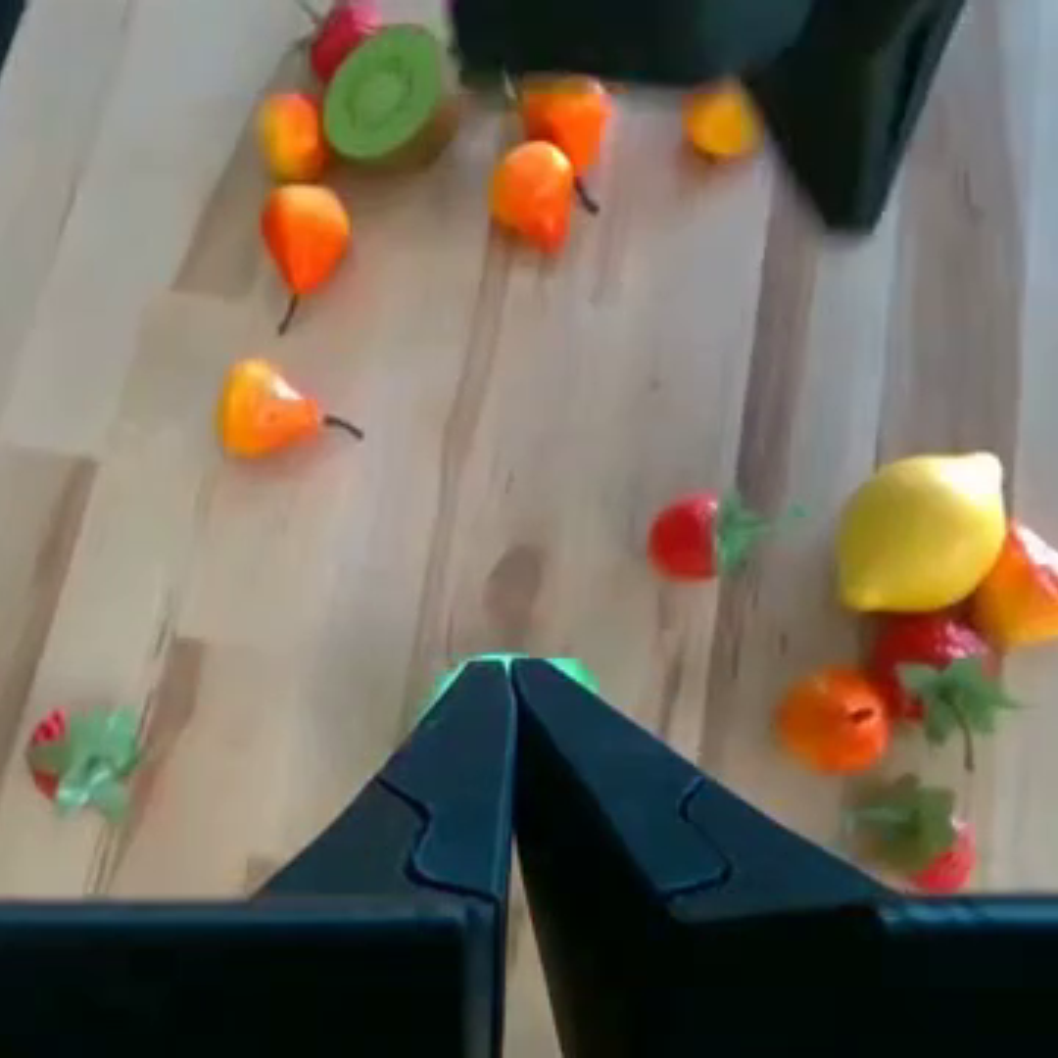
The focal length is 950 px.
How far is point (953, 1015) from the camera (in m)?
0.034
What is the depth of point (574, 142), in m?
0.339
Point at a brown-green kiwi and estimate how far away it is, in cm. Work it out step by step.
Position in the image: (389, 107)
Endpoints: (327, 95), (456, 95)
Size in pixels = 456 - 327 = 129 px
True size ~ 4.8 cm
Distance = focal length * true size / size in pixels = 950 * 4.8 / 129 = 35.3 cm
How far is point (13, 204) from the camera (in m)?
0.374
